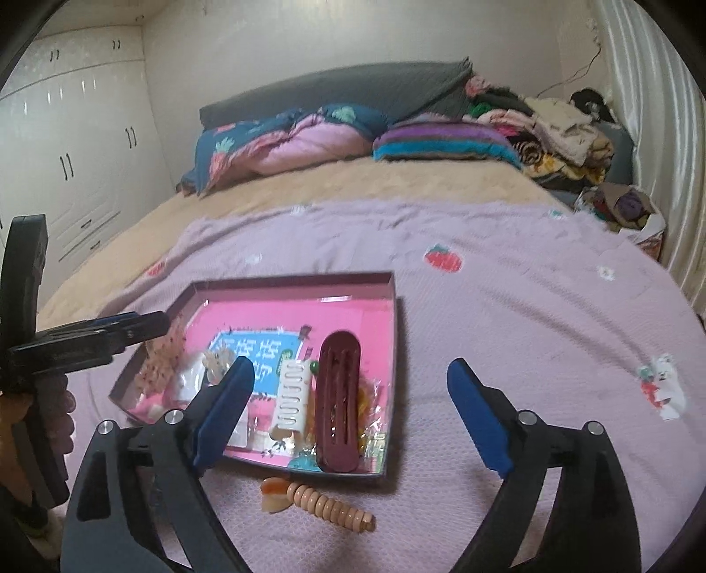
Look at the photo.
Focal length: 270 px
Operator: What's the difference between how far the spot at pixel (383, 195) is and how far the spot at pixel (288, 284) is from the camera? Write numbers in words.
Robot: thirty-two centimetres
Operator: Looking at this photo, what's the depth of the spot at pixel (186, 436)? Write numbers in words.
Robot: six centimetres
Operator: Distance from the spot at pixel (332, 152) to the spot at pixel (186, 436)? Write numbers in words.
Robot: one hundred twenty-six centimetres
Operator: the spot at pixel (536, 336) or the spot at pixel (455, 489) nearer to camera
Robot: the spot at pixel (455, 489)
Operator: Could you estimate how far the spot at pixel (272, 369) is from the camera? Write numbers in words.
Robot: twenty-six centimetres
